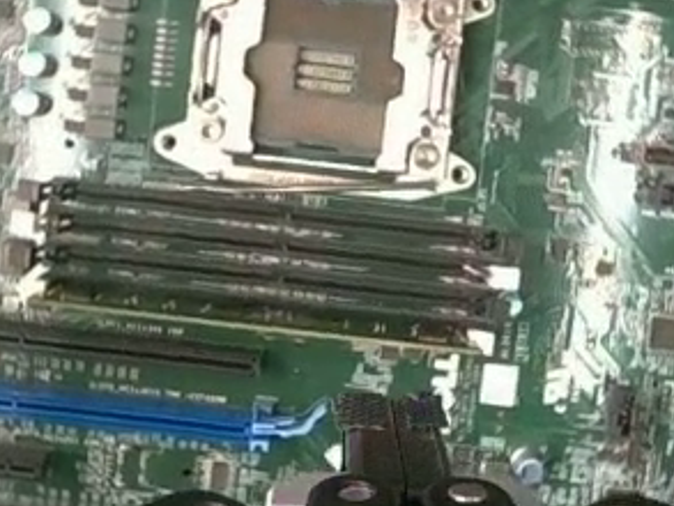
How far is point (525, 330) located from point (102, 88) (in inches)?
6.18

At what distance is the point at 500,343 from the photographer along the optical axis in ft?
0.991

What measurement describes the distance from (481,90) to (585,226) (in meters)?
0.056

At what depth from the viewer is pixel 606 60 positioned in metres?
0.291

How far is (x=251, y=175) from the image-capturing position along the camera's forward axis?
0.291 m

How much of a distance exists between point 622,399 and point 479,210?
78 millimetres

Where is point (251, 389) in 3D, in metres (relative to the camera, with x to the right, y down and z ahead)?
(-0.028, 0.044, 0.302)

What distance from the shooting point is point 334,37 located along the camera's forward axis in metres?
0.285

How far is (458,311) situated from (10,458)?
0.150 metres

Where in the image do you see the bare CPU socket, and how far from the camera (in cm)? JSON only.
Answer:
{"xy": [316, 70], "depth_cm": 28.6}

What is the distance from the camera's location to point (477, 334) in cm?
29.2

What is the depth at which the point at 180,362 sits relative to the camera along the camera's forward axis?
0.953 ft

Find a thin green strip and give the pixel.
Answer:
[256, 332]

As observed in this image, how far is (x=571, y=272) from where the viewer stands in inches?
11.78

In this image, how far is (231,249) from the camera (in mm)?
294

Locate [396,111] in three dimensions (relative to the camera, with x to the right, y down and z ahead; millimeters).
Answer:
(19, -45, 287)
